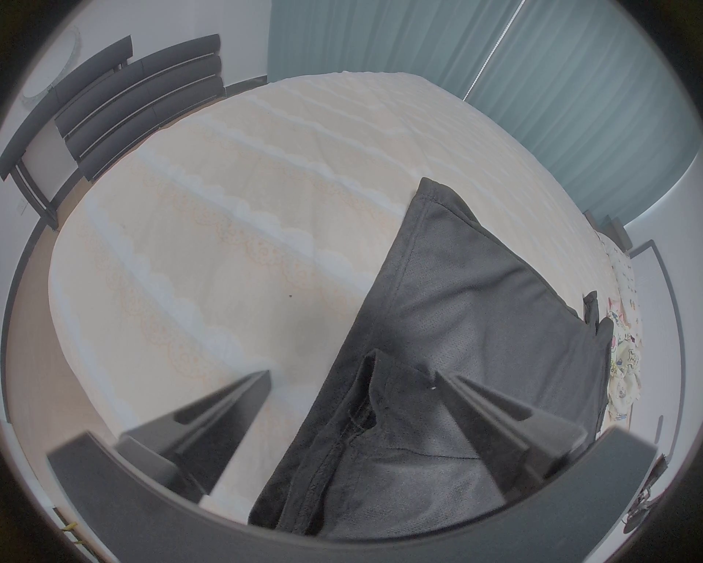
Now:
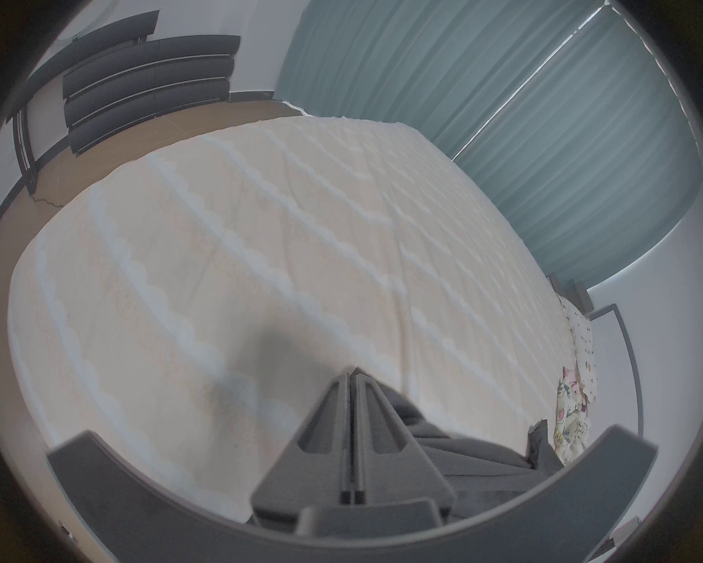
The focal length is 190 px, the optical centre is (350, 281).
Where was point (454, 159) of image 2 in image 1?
[464, 100]
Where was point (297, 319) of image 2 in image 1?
[344, 192]
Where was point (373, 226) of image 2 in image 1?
[395, 138]
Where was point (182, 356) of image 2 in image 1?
[241, 224]
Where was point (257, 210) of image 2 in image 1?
[291, 132]
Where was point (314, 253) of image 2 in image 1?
[348, 154]
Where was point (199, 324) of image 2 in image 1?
[255, 200]
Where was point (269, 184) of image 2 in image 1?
[296, 117]
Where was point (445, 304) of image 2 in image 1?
[478, 197]
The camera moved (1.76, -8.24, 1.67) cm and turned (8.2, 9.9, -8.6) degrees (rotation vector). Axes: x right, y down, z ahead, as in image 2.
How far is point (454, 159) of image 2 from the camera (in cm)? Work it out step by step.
Same point in image 1: (464, 100)
Lens distortion: too large to triangulate
Depth ≈ 108.6 cm
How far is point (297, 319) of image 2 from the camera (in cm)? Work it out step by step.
Same point in image 1: (344, 192)
Lens distortion: small
With the camera's turn undone = (344, 192) rotated by (-8.2, -9.9, 8.6) degrees = (323, 220)
Shift in y = 220 - 319 = -99 px
Pixels from centre = 220 - 281 = -61 px
Depth = (focal length × move down - pixels from centre × move ahead) / shift = (190 × (-8.24) - (-61) × 1.67) / (-99) = (-1565.6 - (-101.87)) / (-99) = -1463.73 / (-99) = 14.8 cm
